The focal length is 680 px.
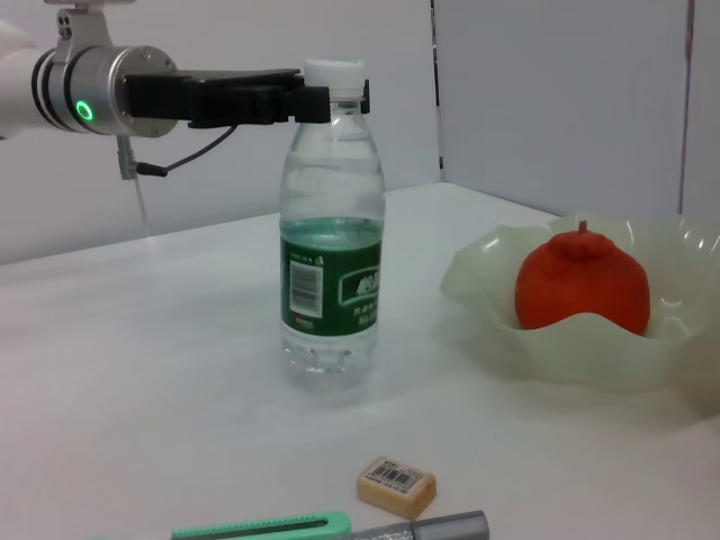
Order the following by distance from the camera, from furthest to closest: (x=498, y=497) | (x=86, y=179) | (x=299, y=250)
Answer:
1. (x=86, y=179)
2. (x=299, y=250)
3. (x=498, y=497)

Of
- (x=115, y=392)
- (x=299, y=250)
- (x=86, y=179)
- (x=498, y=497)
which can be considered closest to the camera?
(x=498, y=497)

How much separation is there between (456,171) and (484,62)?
0.162 m

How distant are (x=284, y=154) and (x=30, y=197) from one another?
0.296m

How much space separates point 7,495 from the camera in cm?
36.0

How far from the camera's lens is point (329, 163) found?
37.9cm

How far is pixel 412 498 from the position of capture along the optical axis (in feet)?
1.014

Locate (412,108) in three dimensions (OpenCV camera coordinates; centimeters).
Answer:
(5.9, -21.9, 91.5)

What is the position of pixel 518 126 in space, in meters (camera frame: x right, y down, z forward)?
(0.172, -0.166, 0.782)

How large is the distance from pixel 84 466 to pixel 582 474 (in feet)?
0.868

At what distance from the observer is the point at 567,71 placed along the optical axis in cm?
69.1

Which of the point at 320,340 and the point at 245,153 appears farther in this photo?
the point at 245,153

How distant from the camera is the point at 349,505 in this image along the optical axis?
32.8 centimetres

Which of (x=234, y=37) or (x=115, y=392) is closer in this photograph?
(x=115, y=392)

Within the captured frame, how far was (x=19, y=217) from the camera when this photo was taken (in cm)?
77.1

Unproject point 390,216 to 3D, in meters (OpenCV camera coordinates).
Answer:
(0.027, -0.065, 0.811)

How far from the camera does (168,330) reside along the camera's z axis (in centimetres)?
54.7

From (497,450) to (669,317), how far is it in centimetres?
19.3

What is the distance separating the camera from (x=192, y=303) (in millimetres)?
599

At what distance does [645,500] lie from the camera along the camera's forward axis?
12.36 inches

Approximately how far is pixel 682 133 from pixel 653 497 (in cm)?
37.5

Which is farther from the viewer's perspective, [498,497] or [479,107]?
[479,107]

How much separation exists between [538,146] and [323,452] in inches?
19.79
